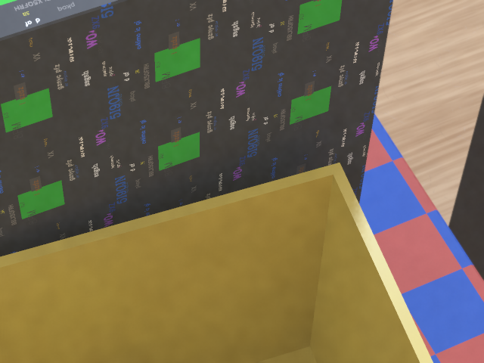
Operator: Less than 30 cm between the lens and the point at column 178, row 138? (yes/no)
Robot: No.
Operator: Checking: how far is the point at column 178, row 138 from the point at column 297, row 240, in cm?
Robot: About 9.4 cm.
Operator: At what distance from the camera does the point at column 185, row 115 appear, in cm?
Robot: About 62.9 cm.
Operator: What distance is the point at column 15, row 315 from the camera at, in cm?
Robot: About 66.9 cm.
Operator: Roughly how far is the point at column 185, row 115 from the point at column 292, row 138 in the actual scene, in cm?
Robot: About 7.1 cm.
Operator: Is the point at column 292, row 138 set back farther from the camera than the point at column 456, row 347? (yes/no)
Robot: No.
Operator: distance from camera to the point at column 297, row 240, in cm?
Robot: About 70.1 cm.
Operator: I want to know how far the point at column 15, row 315 is from the point at column 456, row 347. Measure in cm.
Robot: About 26.2 cm.
